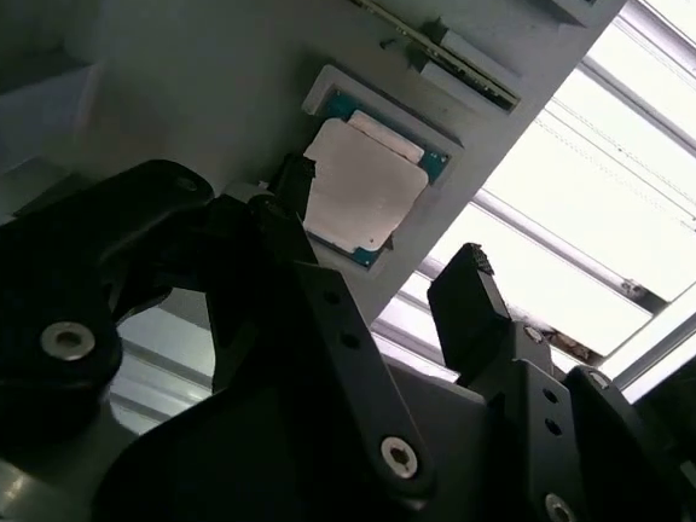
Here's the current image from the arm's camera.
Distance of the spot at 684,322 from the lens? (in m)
About 0.222m
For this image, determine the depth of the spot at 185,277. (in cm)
About 10.4cm
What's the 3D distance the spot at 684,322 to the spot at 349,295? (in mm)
About 205mm
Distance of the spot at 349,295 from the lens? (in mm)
About 92mm
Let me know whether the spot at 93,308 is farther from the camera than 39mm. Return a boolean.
True
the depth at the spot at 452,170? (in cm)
About 16.8cm
